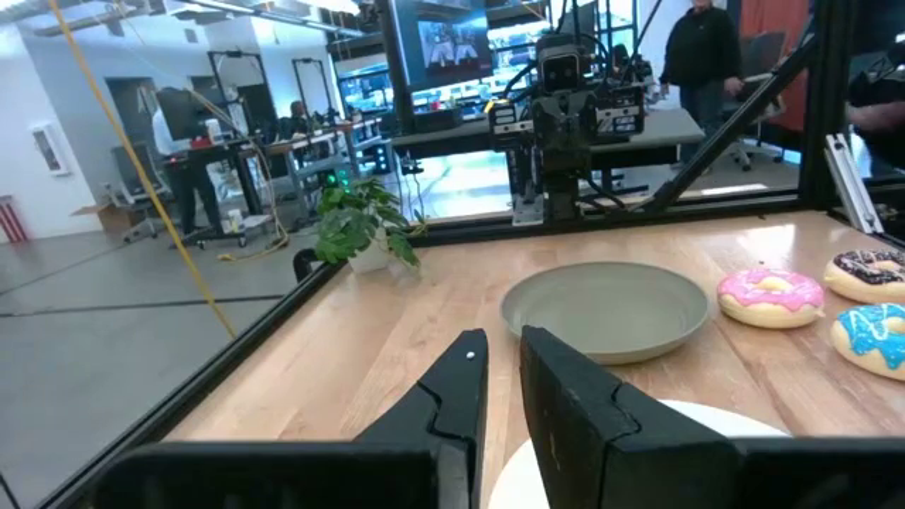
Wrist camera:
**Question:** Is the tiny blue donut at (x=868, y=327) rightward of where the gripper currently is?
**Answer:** Yes.

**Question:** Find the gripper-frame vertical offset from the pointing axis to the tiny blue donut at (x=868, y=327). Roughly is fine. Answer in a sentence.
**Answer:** Move 11 cm down.

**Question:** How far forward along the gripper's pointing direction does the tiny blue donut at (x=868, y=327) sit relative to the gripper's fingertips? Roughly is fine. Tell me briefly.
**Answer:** 21 cm from the fingertips.

